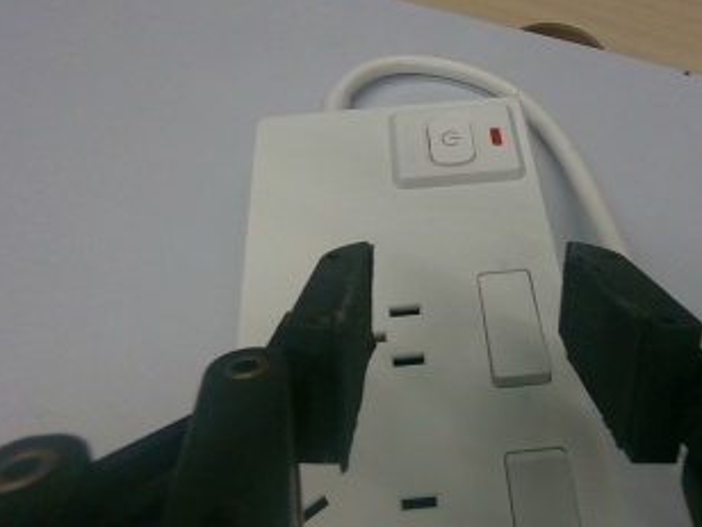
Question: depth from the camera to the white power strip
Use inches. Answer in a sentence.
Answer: It's roughly 4.5 inches from the lens.

